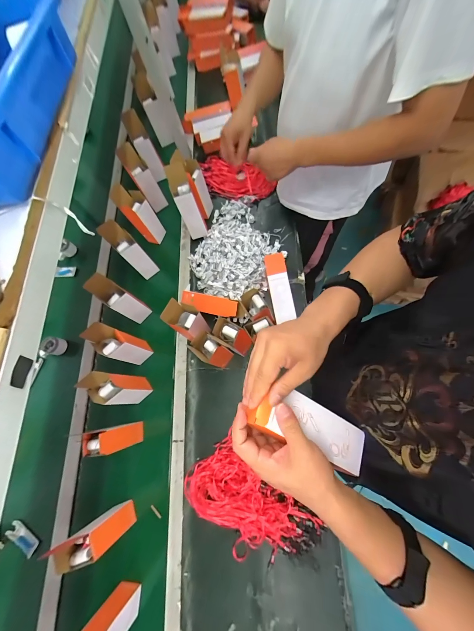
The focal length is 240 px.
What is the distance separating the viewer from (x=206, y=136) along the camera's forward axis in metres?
1.07

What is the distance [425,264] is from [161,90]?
1.06 m

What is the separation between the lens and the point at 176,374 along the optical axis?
2.676 ft

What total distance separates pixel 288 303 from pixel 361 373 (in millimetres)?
398

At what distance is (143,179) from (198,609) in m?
1.31

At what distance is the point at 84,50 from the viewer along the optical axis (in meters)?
0.49

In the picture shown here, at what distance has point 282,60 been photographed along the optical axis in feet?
2.45

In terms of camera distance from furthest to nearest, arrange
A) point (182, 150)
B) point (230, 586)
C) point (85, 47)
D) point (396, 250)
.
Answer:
point (182, 150) > point (230, 586) > point (85, 47) > point (396, 250)

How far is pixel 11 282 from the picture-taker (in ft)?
1.04

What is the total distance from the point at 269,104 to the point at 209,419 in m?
1.18

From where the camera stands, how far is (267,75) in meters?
0.77

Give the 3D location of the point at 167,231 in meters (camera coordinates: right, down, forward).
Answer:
(-0.293, -0.354, 1.024)

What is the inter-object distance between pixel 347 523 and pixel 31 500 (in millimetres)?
988

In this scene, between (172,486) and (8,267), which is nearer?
(8,267)

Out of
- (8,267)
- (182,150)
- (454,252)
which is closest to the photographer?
(454,252)

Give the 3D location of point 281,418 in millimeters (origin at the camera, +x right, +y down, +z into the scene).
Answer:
(54, 125, 295)

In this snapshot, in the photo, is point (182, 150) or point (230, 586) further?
point (182, 150)

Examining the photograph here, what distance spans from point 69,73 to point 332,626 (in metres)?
1.26

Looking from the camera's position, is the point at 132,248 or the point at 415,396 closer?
the point at 415,396

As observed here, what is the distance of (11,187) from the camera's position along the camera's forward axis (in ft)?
1.07

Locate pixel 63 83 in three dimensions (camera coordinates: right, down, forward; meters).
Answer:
(-0.291, -0.390, 0.408)

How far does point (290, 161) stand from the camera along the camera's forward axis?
0.55 metres

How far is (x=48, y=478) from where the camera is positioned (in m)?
0.82
